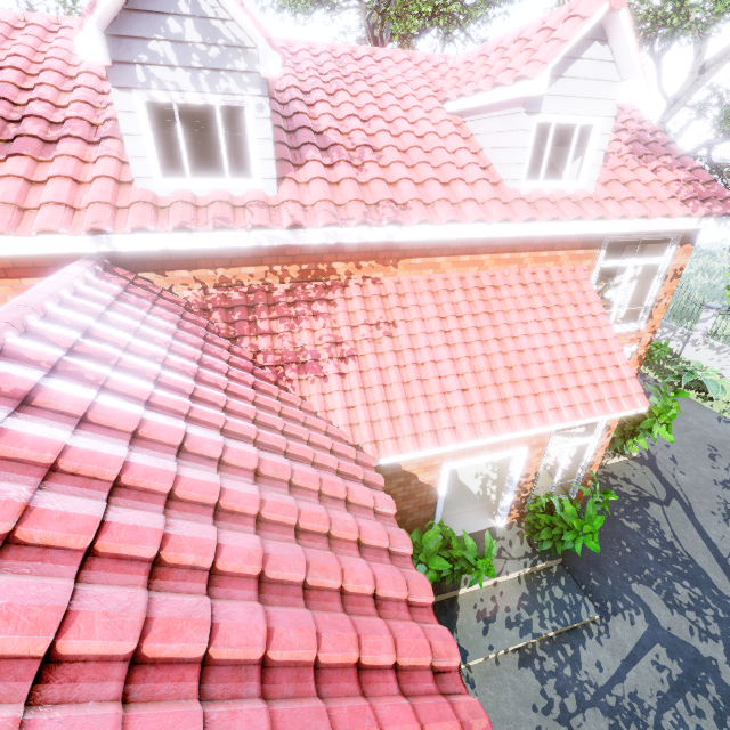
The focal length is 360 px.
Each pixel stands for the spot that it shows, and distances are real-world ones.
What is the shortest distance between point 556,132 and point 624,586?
28.8ft

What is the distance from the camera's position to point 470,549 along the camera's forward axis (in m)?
5.86

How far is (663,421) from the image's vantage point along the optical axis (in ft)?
27.7

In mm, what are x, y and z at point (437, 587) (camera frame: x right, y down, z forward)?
(1346, 4143, 6781)

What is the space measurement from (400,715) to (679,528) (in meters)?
9.22

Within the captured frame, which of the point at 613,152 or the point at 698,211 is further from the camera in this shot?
the point at 613,152

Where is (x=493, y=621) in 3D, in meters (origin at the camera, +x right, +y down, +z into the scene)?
(2.28, 4.55, 6.49)

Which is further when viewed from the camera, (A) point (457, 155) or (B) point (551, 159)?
(B) point (551, 159)

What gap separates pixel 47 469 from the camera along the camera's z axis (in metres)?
2.43

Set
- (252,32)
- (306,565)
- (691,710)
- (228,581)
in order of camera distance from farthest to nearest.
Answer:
(691,710), (252,32), (306,565), (228,581)

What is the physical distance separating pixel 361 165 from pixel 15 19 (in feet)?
24.5

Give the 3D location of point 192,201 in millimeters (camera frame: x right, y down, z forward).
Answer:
(-2436, -2307, 5145)

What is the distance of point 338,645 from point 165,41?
666 centimetres

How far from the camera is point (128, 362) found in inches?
147

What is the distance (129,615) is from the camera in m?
1.99

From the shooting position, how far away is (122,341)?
3.96 metres

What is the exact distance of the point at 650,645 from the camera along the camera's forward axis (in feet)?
20.8

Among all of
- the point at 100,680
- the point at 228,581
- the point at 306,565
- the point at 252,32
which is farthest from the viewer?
the point at 252,32

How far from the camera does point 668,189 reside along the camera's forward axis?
7.48 metres

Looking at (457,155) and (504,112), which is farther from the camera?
(457,155)

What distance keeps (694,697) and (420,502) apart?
5.02 m

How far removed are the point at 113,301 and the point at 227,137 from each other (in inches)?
372

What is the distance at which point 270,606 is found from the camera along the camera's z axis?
8.64ft
